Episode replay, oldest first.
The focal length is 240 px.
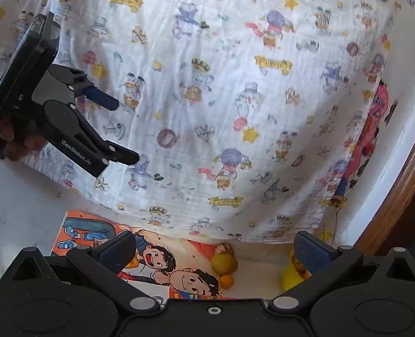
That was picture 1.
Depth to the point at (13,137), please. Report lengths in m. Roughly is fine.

0.19

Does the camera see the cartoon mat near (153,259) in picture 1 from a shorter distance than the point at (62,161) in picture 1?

no

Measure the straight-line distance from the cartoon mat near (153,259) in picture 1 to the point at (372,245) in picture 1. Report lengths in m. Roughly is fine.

0.58

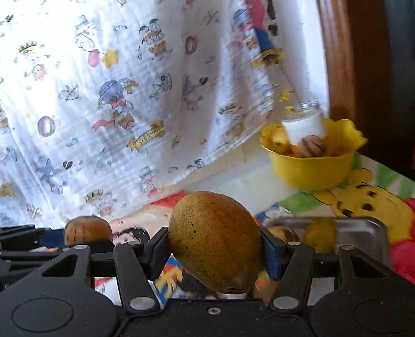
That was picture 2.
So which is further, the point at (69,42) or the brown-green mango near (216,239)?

point at (69,42)

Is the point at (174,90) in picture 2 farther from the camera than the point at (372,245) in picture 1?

no

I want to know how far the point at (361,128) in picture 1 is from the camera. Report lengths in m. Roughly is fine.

0.50

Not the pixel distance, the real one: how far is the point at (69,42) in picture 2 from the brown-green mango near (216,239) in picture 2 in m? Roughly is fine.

0.37

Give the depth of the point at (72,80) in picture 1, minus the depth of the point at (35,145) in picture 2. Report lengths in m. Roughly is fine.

-0.08

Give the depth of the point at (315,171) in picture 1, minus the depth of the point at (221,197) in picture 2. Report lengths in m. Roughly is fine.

0.40

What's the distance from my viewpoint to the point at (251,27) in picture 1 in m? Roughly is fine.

0.39

